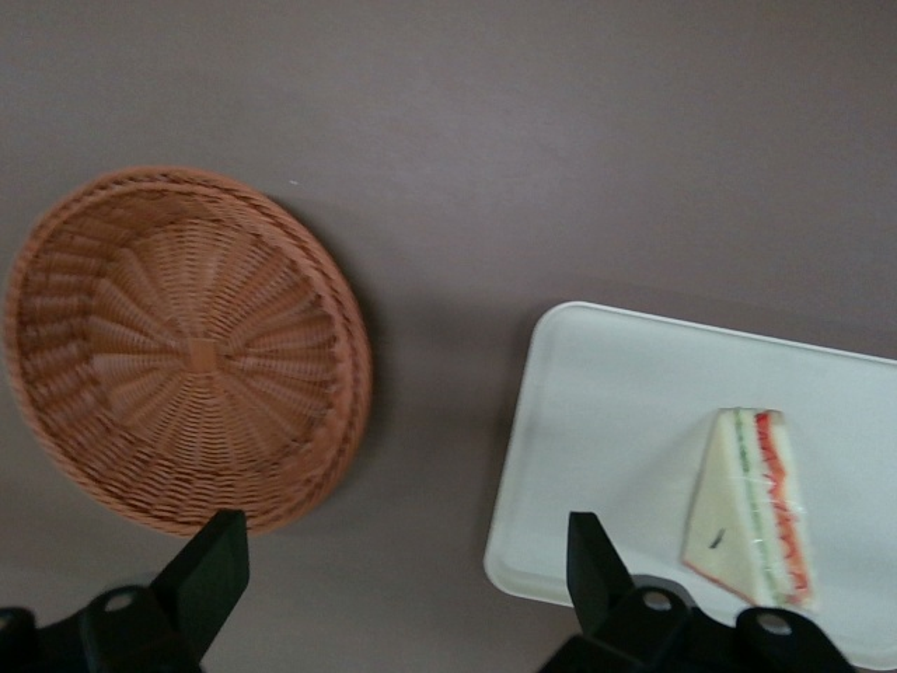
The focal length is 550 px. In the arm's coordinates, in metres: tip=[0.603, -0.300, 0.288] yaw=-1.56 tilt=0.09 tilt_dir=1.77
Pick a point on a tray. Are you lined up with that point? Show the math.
Tray: at (624, 389)
Where the gripper would land: (467, 343)
Offset right in the picture: about 0.127 m
Offset up in the picture: about -0.036 m
Picture right, in the arm's axes = (cos(yaw), sin(yaw)) = (cos(-1.56), sin(-1.56)) = (0.011, -1.000)
Picture up, in the arm's axes = (-sin(yaw), cos(yaw)) = (1.000, 0.011)
Move = offset right * picture right + offset up * picture up = 0.127 * (0.011, -1.000) + (-0.036) * (1.000, 0.011) = (-0.035, -0.127) m
New position = tip + move = (0.603, -0.300) + (-0.035, -0.127) = (0.568, -0.427) m
Distance to move = sqrt((-0.035)^2 + (-0.127)^2) = 0.132 m
Lined up (within 0.02 m)? 0.132 >= 0.02, so no
